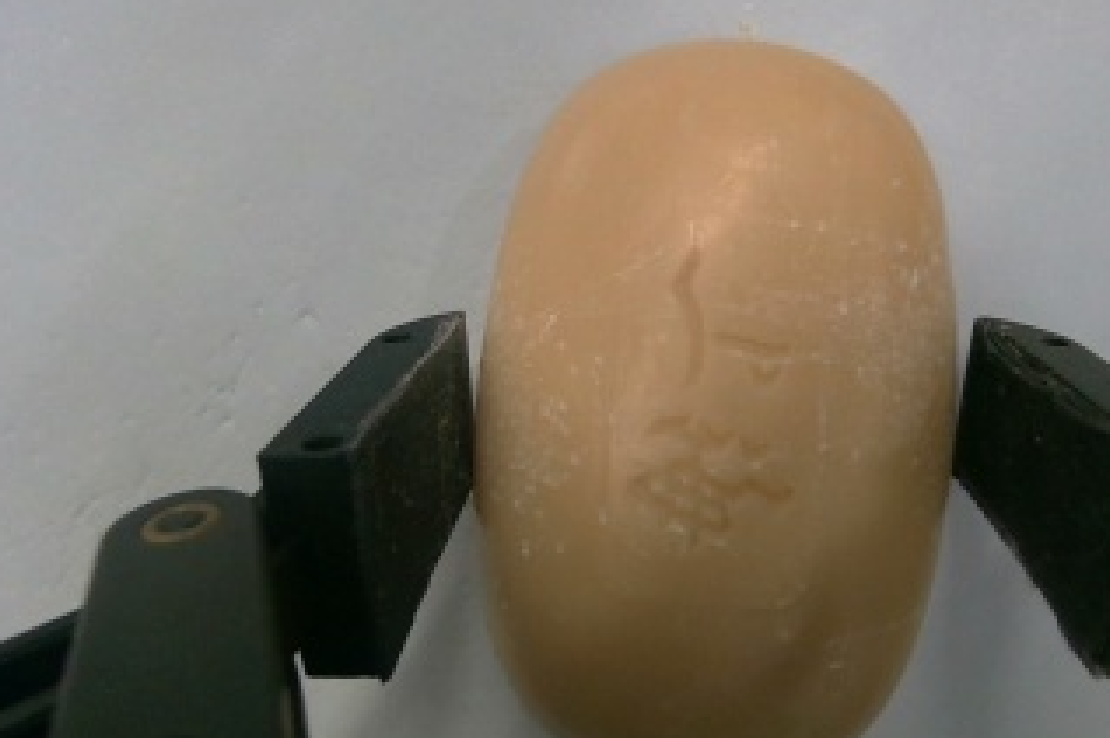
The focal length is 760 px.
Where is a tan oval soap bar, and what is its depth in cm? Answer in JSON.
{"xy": [716, 375], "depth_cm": 8.0}
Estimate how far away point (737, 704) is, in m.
0.084
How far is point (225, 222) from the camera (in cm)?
11.5
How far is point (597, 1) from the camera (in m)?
0.115
